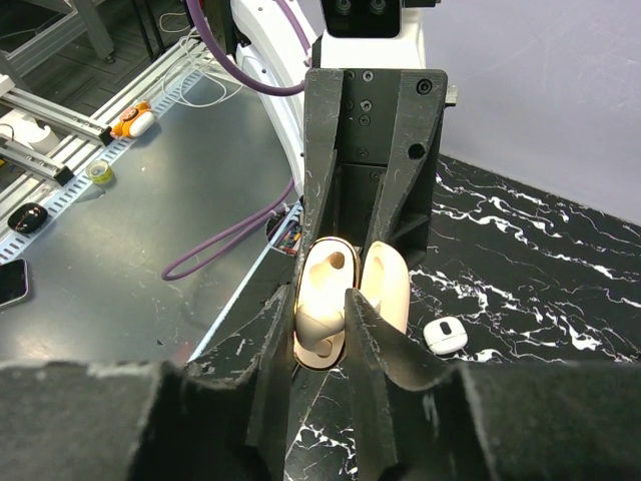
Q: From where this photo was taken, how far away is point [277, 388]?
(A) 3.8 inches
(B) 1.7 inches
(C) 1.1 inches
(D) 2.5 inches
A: A
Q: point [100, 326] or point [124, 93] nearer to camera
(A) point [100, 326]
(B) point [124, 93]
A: A
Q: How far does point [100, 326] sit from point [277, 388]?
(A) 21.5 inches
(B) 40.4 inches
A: A
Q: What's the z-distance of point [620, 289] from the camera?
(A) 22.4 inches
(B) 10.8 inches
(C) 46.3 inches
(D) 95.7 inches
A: A
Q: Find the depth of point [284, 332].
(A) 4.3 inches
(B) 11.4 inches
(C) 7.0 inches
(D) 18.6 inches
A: A
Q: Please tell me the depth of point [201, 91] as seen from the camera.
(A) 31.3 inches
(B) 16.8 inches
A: A
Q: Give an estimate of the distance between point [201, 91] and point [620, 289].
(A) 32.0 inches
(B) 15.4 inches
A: A
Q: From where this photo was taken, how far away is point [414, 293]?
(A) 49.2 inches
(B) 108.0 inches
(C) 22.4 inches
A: C
